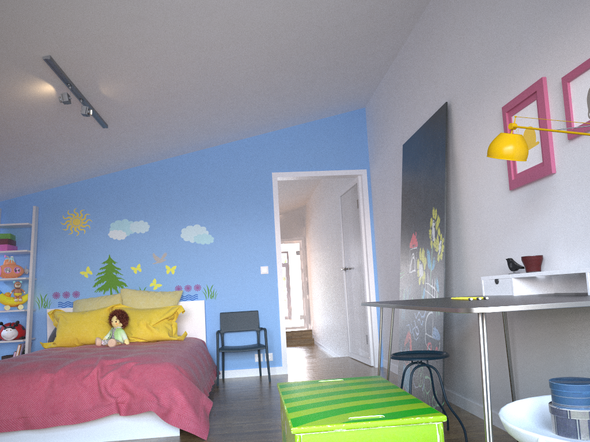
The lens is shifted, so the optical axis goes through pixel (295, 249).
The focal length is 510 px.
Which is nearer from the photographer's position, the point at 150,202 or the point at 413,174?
the point at 413,174

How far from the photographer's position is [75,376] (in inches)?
122

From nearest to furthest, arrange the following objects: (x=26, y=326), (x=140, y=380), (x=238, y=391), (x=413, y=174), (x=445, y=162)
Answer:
(x=140, y=380) → (x=445, y=162) → (x=413, y=174) → (x=238, y=391) → (x=26, y=326)

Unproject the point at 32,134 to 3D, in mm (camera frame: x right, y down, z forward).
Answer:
(-1996, -869, 3880)

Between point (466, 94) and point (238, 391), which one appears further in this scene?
point (238, 391)

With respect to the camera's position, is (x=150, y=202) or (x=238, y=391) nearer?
(x=238, y=391)

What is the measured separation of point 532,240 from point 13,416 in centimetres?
300

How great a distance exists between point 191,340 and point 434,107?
292cm

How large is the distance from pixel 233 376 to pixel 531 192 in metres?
3.65

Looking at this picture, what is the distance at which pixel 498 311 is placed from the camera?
131cm

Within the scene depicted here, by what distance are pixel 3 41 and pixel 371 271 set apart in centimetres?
387

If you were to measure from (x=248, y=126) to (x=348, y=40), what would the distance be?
62.7 inches

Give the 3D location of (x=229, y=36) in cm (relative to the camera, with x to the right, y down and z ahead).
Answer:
(-42, -137, 329)

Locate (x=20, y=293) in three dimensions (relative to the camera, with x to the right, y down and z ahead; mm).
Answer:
(-2654, 433, 4932)

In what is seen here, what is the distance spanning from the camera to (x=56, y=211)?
5239mm

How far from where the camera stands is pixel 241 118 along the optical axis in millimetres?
4849

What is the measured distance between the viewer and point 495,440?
2647 millimetres

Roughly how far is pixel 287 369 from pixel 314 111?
269 centimetres

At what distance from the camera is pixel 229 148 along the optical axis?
546 centimetres

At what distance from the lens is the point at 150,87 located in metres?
3.67

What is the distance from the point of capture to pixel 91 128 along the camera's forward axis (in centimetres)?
408

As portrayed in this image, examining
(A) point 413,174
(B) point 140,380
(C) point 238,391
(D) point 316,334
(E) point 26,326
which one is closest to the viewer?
(B) point 140,380

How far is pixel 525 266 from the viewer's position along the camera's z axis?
235 centimetres
